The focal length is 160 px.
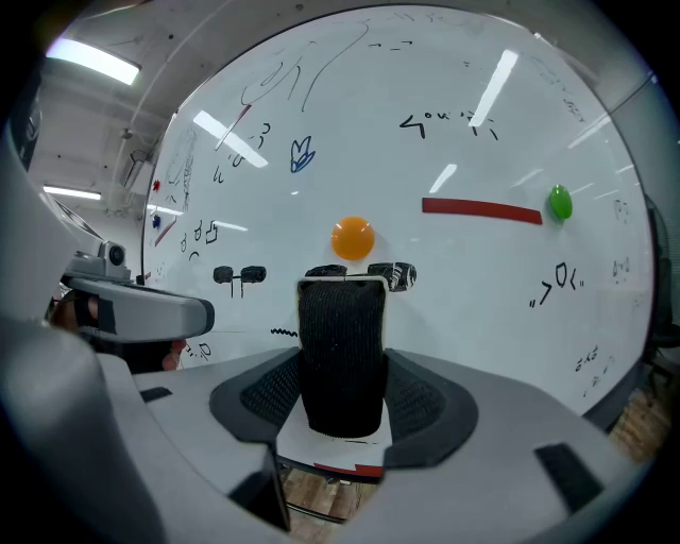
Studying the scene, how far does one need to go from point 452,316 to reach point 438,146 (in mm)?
127

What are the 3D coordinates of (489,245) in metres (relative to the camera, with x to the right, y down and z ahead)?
(0.102, -0.017, 0.088)

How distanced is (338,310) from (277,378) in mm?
46

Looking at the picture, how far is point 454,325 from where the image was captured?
95 millimetres

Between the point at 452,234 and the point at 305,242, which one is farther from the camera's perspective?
the point at 305,242

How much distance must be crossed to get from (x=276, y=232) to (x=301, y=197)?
36mm

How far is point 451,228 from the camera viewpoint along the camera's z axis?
9.5 centimetres

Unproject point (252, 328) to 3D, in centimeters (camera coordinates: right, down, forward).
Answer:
(-8.8, 5.7, 14.0)

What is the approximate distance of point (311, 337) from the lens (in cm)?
8.5

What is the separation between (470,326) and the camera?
0.092 meters

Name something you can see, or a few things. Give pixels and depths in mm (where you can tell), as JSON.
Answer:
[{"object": "green magnet", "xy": [560, 202]}, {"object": "orange magnet", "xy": [352, 236], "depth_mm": 103}, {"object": "eraser", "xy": [341, 350], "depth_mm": 79}, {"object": "red strip", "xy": [481, 211], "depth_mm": 88}]

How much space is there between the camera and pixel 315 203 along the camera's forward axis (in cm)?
12.0

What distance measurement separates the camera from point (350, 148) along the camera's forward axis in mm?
111

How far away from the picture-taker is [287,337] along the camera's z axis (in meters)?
0.129

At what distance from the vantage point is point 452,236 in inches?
3.74

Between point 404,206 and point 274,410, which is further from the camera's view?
point 404,206

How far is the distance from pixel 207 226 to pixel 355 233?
0.182m

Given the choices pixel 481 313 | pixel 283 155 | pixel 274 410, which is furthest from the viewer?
pixel 283 155
